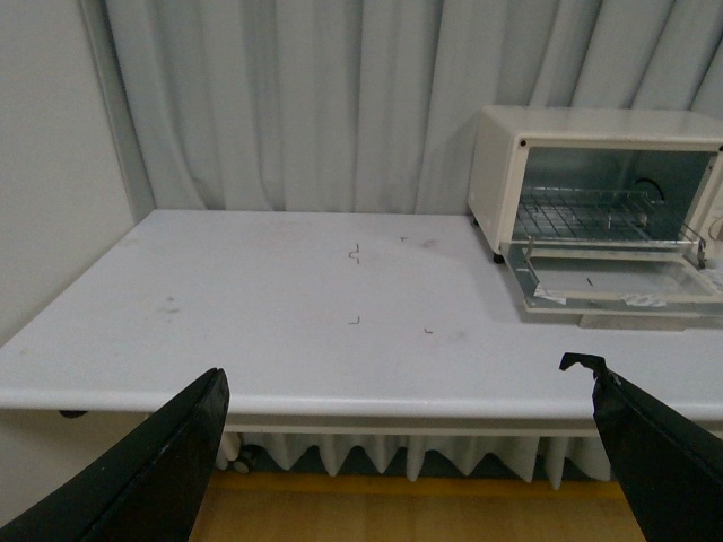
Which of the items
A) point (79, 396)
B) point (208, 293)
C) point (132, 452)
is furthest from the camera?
point (208, 293)

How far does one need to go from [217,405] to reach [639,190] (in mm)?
808

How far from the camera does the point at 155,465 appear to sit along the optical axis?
0.073 meters

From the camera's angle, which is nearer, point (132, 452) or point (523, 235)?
point (132, 452)

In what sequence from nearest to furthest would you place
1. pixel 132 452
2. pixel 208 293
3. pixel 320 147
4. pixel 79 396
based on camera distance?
pixel 132 452
pixel 79 396
pixel 208 293
pixel 320 147

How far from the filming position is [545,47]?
68.1cm

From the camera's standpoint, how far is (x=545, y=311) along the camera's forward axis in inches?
19.85

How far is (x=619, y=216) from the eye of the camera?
2.350ft

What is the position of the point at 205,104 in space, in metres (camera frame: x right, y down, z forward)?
(-0.254, -0.282, 0.731)

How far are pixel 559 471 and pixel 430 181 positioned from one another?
625 mm

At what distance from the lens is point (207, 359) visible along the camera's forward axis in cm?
48.5

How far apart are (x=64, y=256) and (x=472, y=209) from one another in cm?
61.1

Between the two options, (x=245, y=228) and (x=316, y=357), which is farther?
(x=245, y=228)

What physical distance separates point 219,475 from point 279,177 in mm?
639

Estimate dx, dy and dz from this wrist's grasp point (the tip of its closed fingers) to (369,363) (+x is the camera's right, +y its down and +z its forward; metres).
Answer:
(0.001, 0.071, 0.387)

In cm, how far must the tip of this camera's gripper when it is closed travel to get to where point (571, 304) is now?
46.1

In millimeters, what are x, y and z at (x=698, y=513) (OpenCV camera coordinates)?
(55, 39, 73)

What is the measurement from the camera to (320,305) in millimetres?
582

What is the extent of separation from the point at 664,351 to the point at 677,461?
1.760 feet

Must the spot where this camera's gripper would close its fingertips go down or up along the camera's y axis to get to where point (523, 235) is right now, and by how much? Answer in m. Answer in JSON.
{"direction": "up", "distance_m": 0.081}

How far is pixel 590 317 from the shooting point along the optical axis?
20.75 inches

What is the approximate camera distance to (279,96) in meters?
0.719

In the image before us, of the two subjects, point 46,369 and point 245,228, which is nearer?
point 46,369

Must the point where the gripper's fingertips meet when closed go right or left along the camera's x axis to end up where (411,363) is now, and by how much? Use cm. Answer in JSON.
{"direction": "right", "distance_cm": 4.6}

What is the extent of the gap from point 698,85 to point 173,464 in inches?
35.20

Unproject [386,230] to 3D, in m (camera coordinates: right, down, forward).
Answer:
(0.046, -0.082, 0.799)

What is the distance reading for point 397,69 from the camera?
2.266ft
